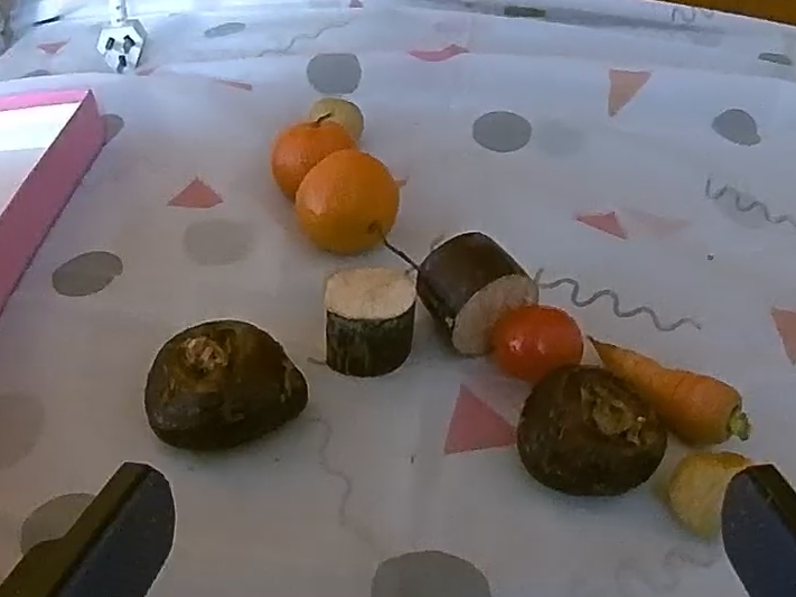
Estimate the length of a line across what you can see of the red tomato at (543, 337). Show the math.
True size: about 2.9 cm
Edges: (494, 359), (575, 323)
Apparent size = sqrt((575 - 494)^2 + (359 - 323)^2) = 89 px
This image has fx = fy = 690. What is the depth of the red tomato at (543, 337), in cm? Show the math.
Depth = focal length * true size / apparent size = 690 * 2.9 / 89 = 22.5 cm
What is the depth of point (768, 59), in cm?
44.8
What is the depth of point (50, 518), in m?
0.169
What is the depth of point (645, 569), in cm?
17.4
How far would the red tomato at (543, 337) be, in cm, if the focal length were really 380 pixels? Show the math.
Depth = focal length * true size / apparent size = 380 * 2.9 / 89 = 12.4 cm
